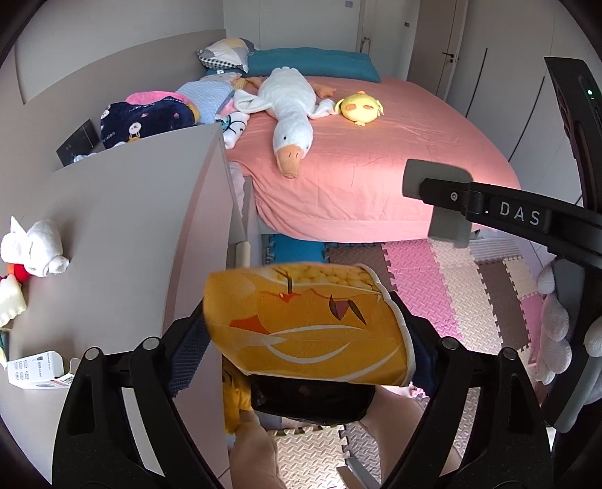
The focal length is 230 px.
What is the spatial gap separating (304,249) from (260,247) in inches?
9.60

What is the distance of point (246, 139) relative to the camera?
78.2cm

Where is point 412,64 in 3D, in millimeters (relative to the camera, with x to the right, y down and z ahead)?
(1523, -2430, 2252)

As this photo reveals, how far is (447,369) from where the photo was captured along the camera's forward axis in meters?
0.054

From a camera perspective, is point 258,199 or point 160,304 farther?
point 258,199

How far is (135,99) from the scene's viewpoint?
1.471 ft

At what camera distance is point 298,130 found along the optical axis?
2.229ft

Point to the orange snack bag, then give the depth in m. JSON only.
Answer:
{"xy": [307, 324], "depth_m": 0.085}

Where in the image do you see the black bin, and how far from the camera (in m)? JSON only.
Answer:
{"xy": [312, 399], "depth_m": 0.641}

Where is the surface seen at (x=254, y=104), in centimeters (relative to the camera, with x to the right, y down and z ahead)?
(-20.2, -58.0, 85.5)

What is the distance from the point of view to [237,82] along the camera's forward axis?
118.1cm

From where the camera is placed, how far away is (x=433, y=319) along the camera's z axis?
0.854 m

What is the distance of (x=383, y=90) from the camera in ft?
4.464

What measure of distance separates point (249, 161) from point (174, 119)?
306 millimetres

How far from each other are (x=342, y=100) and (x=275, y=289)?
110.1 centimetres

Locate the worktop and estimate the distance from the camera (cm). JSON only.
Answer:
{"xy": [124, 226], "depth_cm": 19.5}

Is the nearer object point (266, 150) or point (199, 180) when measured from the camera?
point (199, 180)

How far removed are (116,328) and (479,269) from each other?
143.8 centimetres

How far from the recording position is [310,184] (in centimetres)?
77.7
